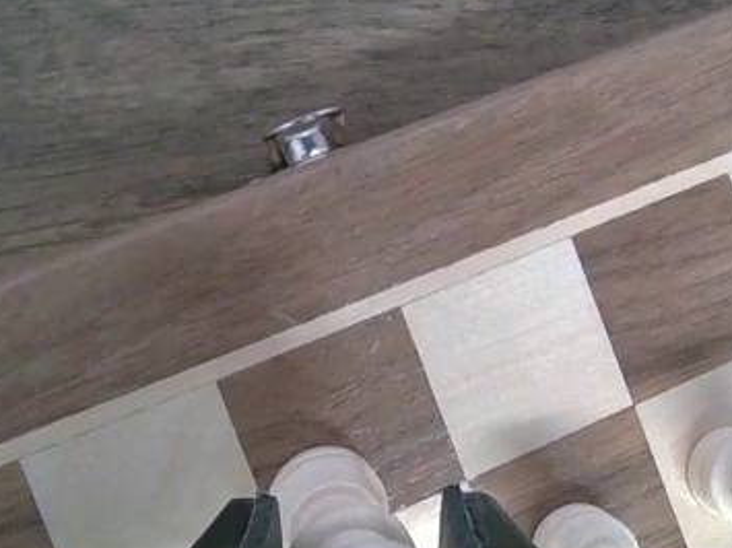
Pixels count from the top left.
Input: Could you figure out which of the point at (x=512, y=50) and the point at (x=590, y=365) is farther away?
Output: the point at (x=512, y=50)
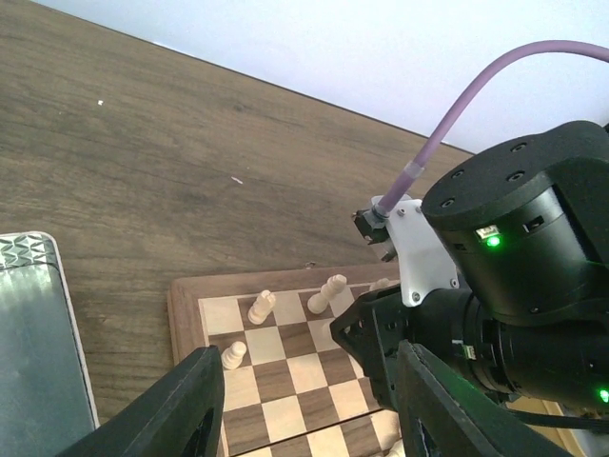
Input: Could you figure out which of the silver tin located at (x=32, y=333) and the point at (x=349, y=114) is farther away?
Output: the point at (x=349, y=114)
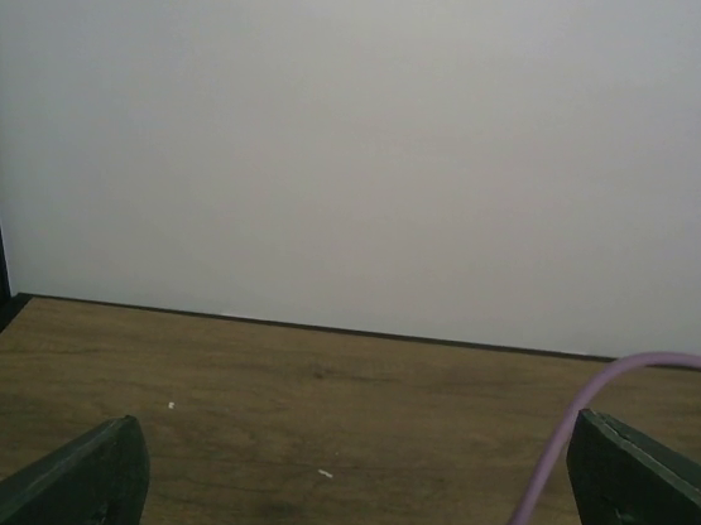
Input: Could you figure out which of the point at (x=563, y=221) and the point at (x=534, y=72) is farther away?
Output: the point at (x=563, y=221)
